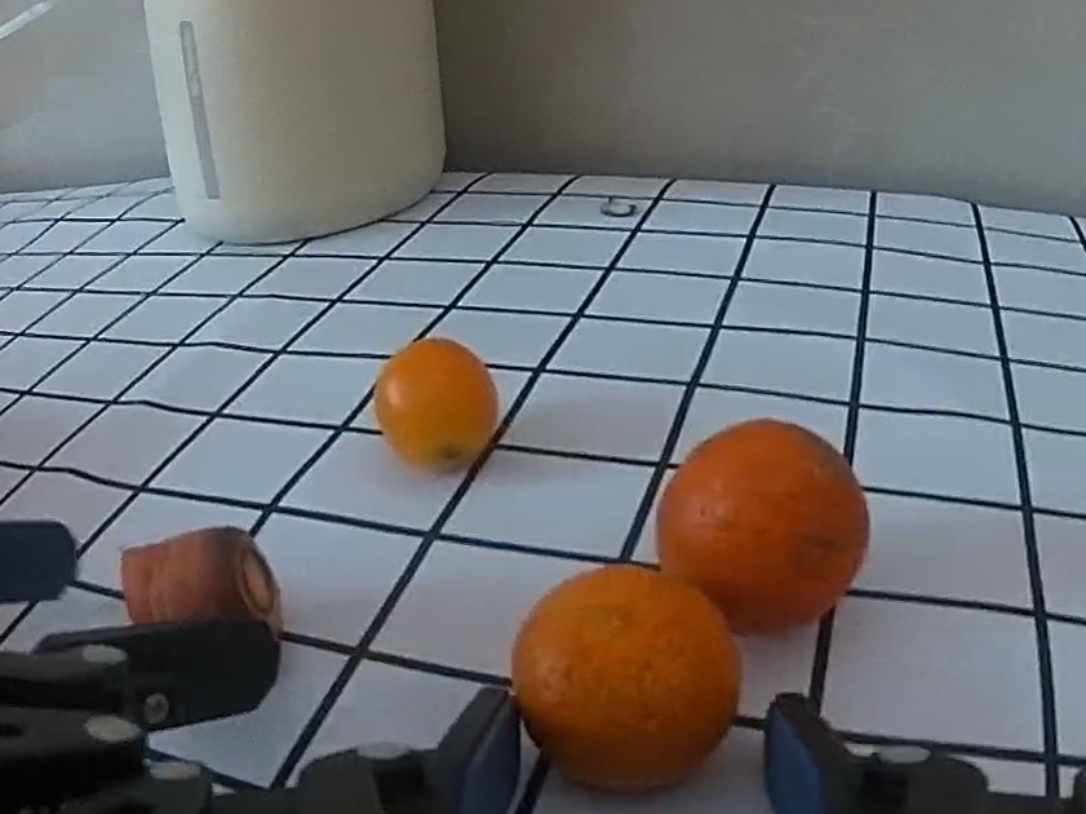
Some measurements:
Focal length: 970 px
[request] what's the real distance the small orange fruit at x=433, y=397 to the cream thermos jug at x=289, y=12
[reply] 21.7 cm
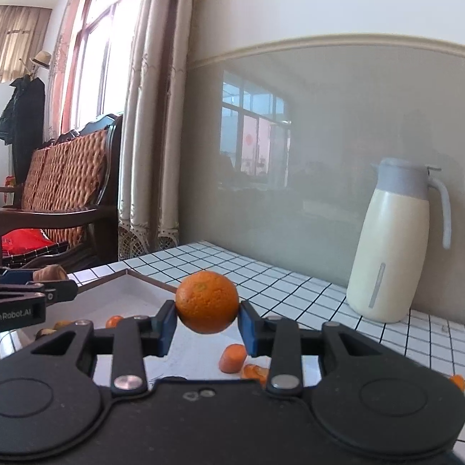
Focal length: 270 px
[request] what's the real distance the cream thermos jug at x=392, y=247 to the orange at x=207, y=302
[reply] 36.6 cm
